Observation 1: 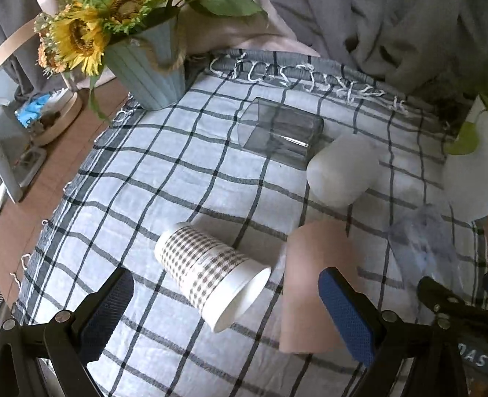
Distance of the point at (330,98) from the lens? 33.8 cm.
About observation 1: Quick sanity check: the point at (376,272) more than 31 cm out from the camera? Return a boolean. False
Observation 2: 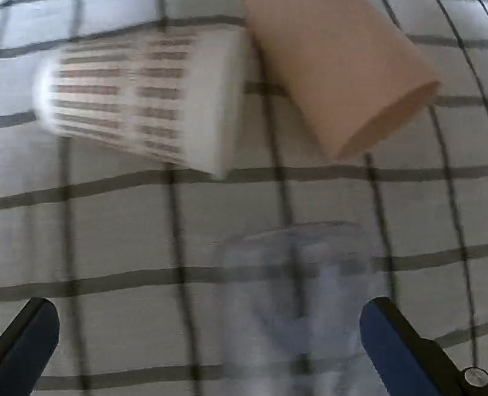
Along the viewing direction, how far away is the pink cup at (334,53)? 15.5 cm.
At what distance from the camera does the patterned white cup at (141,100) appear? 14.4 cm.
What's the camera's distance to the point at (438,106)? 22.7 cm.
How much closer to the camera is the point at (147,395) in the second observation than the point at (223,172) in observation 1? 11.6 cm.
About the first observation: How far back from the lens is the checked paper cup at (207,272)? 16.5 cm.
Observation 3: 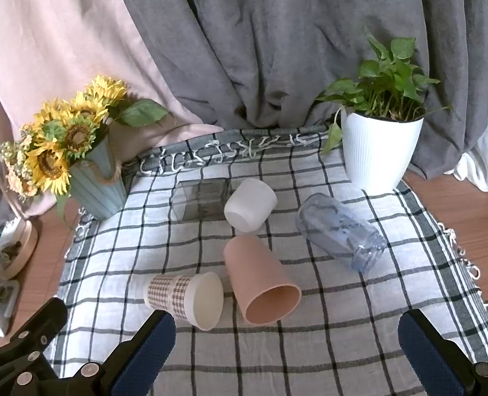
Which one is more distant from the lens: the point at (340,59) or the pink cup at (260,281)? The point at (340,59).
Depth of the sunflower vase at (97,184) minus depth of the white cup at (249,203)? 7.4 cm.
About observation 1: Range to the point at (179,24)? 25.7 cm.
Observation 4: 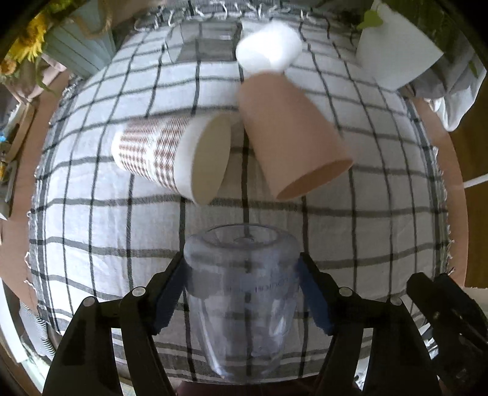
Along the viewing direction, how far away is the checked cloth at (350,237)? 16.9 cm.
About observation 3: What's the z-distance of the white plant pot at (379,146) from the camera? 37.6 cm.
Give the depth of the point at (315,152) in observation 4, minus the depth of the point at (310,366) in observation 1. -6.2 cm.
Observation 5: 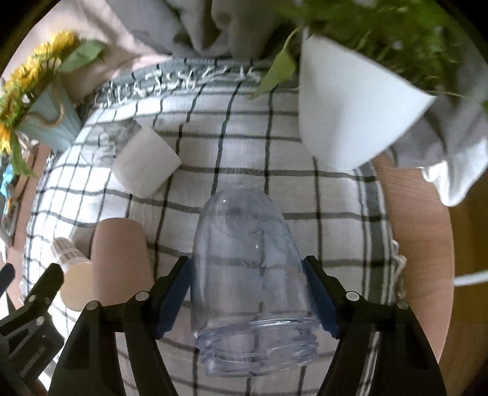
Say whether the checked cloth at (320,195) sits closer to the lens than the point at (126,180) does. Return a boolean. False
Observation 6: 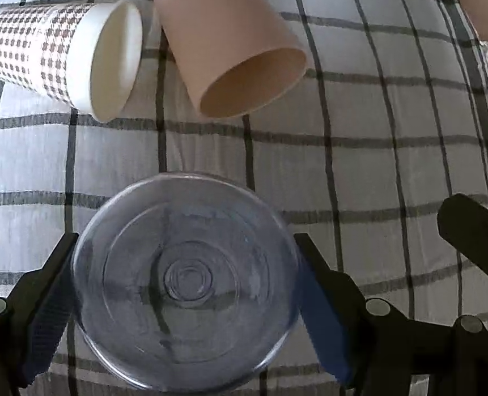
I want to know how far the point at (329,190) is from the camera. 23.5 cm.
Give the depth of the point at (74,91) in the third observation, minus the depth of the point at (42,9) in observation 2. 27.8 cm.
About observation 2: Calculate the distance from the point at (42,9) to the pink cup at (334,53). 20.7 cm.
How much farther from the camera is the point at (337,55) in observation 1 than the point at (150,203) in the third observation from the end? 13.9 cm.
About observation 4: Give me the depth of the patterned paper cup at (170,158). 11.3 cm.
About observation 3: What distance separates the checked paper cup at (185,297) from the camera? 29.7 cm.
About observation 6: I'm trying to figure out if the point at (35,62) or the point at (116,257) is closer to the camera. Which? The point at (116,257).
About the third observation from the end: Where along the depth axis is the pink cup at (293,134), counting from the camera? 11.5 cm.
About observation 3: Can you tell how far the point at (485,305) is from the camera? 24.4 cm.
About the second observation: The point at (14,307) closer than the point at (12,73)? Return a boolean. True
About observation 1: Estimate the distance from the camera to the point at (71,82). 43.9 cm.
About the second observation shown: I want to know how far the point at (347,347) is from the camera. 18.6 cm.
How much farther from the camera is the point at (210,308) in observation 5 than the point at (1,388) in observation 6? 3.2 cm.
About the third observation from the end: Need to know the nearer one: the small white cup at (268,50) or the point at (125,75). The small white cup at (268,50).
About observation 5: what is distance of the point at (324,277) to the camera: 8.3 cm.
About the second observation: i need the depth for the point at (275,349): 18.2 cm.
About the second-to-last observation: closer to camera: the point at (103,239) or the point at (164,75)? The point at (103,239).
